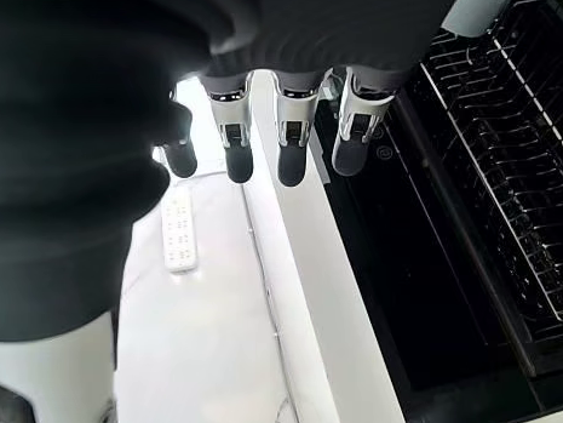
**Question:** What's the depth to point (392, 76)?
(A) 0.9 in
(B) 4.5 in
(C) 2.1 in
**Answer:** B

**Question:** What's the depth to point (124, 255)?
(A) 3.0 in
(B) 0.9 in
(C) 1.7 in
(D) 5.4 in
**Answer:** A

**Question:** What's the depth to point (252, 363)?
(A) 38.3 in
(B) 17.4 in
(C) 11.7 in
(D) 25.8 in
**Answer:** D

**Question:** What's the depth to point (17, 412)?
(A) 2.7 in
(B) 5.3 in
(C) 20.6 in
(D) 10.4 in
**Answer:** A

**Question:** What's the depth to point (39, 222)?
(A) 0.9 in
(B) 1.4 in
(C) 2.3 in
(D) 0.6 in
**Answer:** C

**Question:** What's the depth to point (82, 171)?
(A) 2.3 in
(B) 1.4 in
**Answer:** A

**Question:** Can you tell how far point (283, 119) is from the camera?
(A) 1.5 in
(B) 3.1 in
(C) 6.5 in
(D) 13.5 in
**Answer:** C

